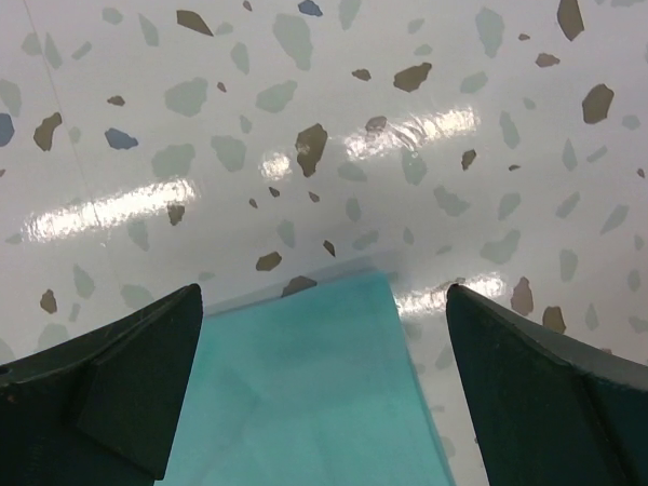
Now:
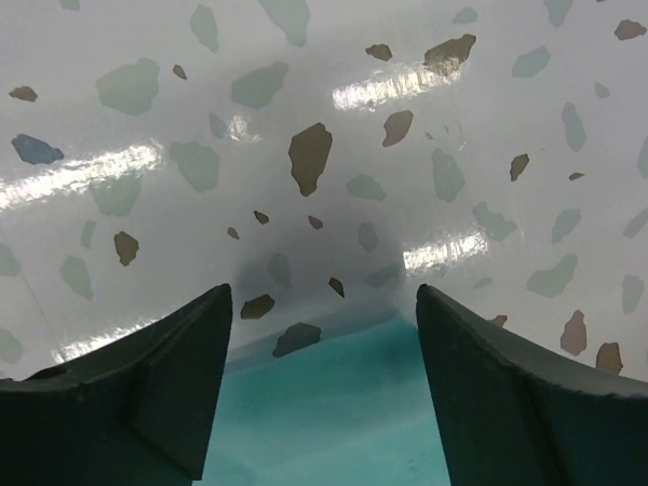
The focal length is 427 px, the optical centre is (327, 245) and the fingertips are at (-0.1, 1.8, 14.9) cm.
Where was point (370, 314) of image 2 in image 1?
[355, 270]
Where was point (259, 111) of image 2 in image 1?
[276, 115]
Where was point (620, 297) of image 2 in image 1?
[558, 267]
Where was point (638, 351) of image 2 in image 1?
[578, 315]
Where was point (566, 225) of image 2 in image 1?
[509, 206]
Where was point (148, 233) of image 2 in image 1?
[192, 202]
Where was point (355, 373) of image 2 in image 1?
[342, 316]
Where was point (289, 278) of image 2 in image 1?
[294, 239]
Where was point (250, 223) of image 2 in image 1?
[265, 196]
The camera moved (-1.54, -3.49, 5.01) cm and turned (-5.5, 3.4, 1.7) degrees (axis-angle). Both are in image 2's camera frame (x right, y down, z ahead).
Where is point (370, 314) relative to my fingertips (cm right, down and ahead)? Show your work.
Match in image 1: (355, 270)
Lens distortion: small
Without the rotation = (355, 270) rotated by (5.5, -3.4, -1.7) degrees = (330, 228)
Disparity in y = 228 - 314 = -86 px
Pixels from centre = 228 - 245 = -17 px
Depth = (focal length * move down - pixels from centre * move ahead) / disparity = (427 * (-3.49) - (-17) * 5.01) / (-86) = (-1490.23 - (-85.17)) / (-86) = -1405.06 / (-86) = 16.3 cm
Right of the camera = (x - centre x) * depth / focal length = (370 - 327) * 16.3 / 427 = 1.6 cm
Down from the camera = (y - centre y) * depth / focal length = (314 - 245) * 16.3 / 427 = 2.6 cm
From the fingertips = (right, down, depth) - fingertips = (1.6, 2.6, 16.3) - (-0.1, 1.8, 14.9) = (1.7, 0.8, 1.4) cm
If I closed now, would that point be between the fingertips? maybe
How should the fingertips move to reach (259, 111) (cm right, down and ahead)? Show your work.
Match in image 1: (276, 115)
Lens distortion: small
Without the rotation = (276, 115) rotated by (5.5, -3.4, -1.7) degrees = (243, 69)
Disparity in y = 69 - 111 = -42 px
Pixels from centre = 69 - 245 = -176 px
Depth = (focal length * move down - pixels from centre * move ahead) / disparity = (427 * (-3.49) - (-176) * 5.01) / (-42) = (-1490.23 - (-881.76)) / (-42) = -608.47 / (-42) = 14.5 cm
Right of the camera = (x - centre x) * depth / focal length = (259 - 327) * 14.5 / 427 = -2.3 cm
Down from the camera = (y - centre y) * depth / focal length = (111 - 245) * 14.5 / 427 = -4.6 cm
From the fingertips = (right, down, depth) - fingertips = (-2.3, -4.6, 14.5) - (-0.1, 1.8, 14.9) = (-2.2, -6.4, -0.4) cm
If I closed now, would that point be between the fingertips? no
